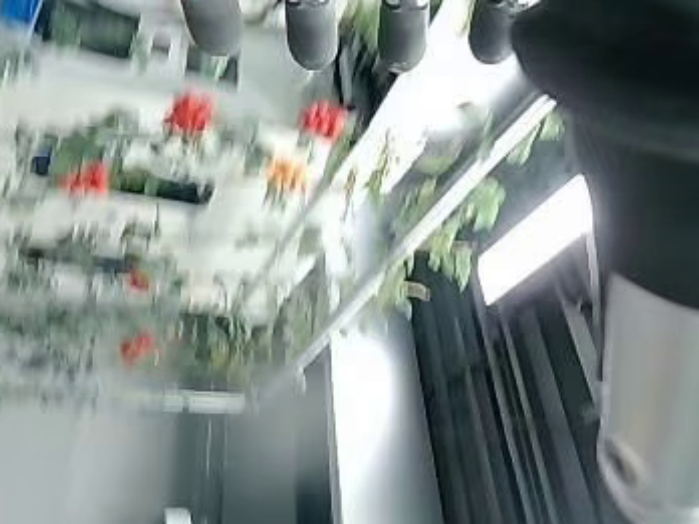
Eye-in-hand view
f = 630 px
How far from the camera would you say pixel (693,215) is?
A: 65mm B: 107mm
A

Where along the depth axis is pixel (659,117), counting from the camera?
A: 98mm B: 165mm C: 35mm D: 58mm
D

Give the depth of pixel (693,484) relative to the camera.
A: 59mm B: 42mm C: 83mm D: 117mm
C

